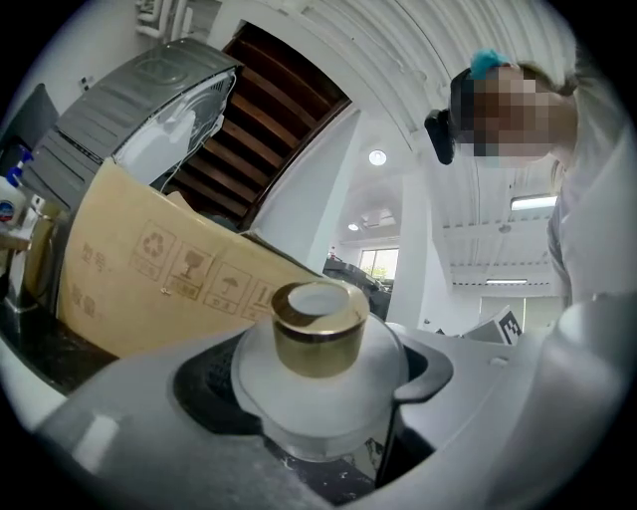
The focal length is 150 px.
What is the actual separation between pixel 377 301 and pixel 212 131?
6.504 feet

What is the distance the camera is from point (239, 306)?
0.720 ft

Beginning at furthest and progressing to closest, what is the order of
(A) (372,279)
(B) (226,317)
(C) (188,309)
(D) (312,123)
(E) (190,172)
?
(E) (190,172)
(D) (312,123)
(A) (372,279)
(B) (226,317)
(C) (188,309)

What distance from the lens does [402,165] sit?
4.806 feet

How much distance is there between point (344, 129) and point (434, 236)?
249.1 centimetres

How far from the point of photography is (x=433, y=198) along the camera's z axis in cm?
196.8

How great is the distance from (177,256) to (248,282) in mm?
113

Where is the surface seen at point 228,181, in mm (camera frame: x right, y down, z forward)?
(-1114, -894, 1617)

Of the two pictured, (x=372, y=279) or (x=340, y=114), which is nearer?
(x=372, y=279)

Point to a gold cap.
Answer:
[317,329]

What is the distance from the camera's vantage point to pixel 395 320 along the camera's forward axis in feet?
3.378

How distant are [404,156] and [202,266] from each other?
6.367ft

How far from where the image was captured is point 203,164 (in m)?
1.407

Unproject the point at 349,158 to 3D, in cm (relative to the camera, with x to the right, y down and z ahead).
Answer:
(20.3, -59.6, 84.8)

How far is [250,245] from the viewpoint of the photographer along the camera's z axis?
8.92 inches

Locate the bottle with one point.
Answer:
[318,383]

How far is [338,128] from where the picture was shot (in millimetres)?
1267

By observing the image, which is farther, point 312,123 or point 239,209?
point 239,209

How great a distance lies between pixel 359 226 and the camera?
4.301 meters
